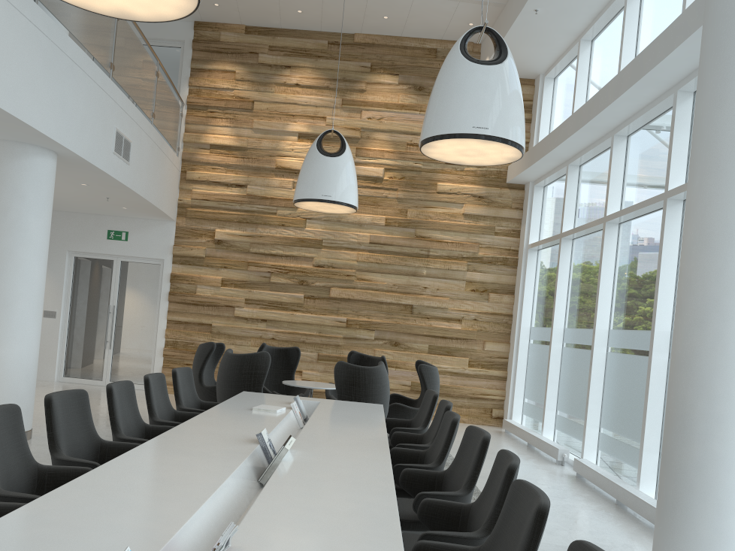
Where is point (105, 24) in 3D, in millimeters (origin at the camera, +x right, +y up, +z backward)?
(-3032, 2894, -7964)

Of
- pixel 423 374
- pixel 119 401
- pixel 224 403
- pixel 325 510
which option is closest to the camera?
pixel 325 510

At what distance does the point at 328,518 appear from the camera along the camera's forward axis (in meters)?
2.77

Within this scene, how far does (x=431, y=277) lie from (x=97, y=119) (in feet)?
20.1

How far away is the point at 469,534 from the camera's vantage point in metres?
3.09

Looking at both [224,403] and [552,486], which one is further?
[552,486]

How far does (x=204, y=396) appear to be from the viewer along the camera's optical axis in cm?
856

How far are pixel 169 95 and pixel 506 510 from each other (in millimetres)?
9902

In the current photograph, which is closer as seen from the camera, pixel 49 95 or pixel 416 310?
pixel 49 95

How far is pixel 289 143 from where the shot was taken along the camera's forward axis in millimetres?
12097

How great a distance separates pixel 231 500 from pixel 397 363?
8.60 m

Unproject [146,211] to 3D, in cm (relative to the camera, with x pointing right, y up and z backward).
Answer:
(-369, 106, -1123)

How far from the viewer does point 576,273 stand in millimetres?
9636

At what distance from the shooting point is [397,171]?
12006mm

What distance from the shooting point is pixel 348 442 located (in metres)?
4.61

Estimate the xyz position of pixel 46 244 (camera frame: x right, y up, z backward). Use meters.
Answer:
(-3.44, 0.33, -7.19)

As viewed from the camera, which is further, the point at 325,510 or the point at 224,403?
the point at 224,403

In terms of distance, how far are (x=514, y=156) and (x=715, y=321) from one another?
2.12 meters

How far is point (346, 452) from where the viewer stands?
13.9ft

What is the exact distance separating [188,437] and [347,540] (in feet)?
6.70

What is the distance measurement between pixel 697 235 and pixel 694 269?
23 cm

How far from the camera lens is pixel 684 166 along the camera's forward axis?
268 inches

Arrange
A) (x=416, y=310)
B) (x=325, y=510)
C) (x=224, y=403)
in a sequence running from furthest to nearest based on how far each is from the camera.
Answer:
(x=416, y=310) > (x=224, y=403) > (x=325, y=510)
